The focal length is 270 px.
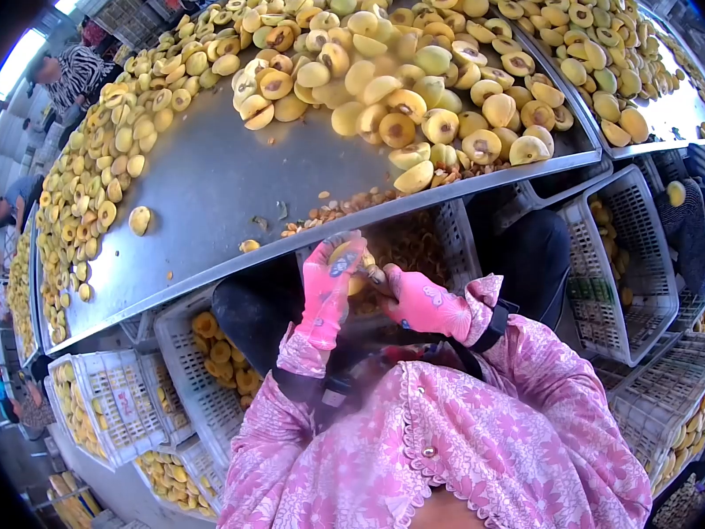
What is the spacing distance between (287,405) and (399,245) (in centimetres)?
54.8

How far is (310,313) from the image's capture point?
1.015ft

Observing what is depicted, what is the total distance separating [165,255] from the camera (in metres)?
0.516

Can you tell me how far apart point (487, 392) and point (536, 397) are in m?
0.085

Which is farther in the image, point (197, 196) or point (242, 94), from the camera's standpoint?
point (197, 196)

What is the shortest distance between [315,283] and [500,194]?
648 mm

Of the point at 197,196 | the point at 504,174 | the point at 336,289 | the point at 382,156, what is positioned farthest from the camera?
the point at 197,196

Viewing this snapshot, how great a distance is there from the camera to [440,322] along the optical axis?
298mm

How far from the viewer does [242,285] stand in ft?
1.409

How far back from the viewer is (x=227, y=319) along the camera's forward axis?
399 millimetres

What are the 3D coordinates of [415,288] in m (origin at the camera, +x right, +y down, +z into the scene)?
(0.073, 0.028, 0.309)

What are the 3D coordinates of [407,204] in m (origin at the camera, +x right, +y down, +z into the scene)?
(0.077, -0.085, 0.371)

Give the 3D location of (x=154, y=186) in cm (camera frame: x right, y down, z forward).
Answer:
(-53.6, -21.0, 56.4)

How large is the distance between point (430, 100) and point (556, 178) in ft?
2.139

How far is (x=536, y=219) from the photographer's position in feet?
1.211

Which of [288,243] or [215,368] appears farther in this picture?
[215,368]

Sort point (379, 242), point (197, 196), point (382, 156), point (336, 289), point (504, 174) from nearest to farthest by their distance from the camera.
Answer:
point (336, 289), point (504, 174), point (382, 156), point (197, 196), point (379, 242)

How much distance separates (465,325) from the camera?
0.281 meters

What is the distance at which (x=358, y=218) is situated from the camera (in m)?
0.379

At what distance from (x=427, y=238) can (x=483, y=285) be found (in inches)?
18.26

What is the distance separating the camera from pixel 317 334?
0.302 metres

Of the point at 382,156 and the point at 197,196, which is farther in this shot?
the point at 197,196

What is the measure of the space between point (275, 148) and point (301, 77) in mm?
149
